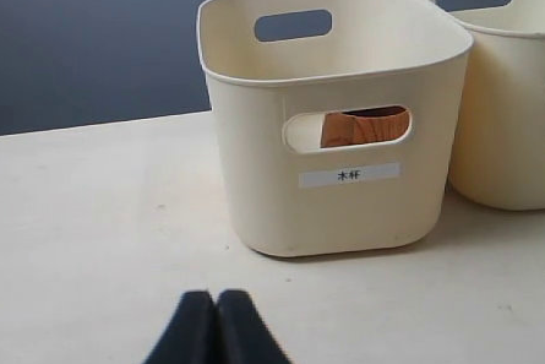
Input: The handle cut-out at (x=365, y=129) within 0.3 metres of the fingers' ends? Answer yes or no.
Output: No.
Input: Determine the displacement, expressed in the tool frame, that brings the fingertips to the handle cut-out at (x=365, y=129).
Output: Right by 0.134 metres / down by 0.071 metres / forward by 0.396 metres.
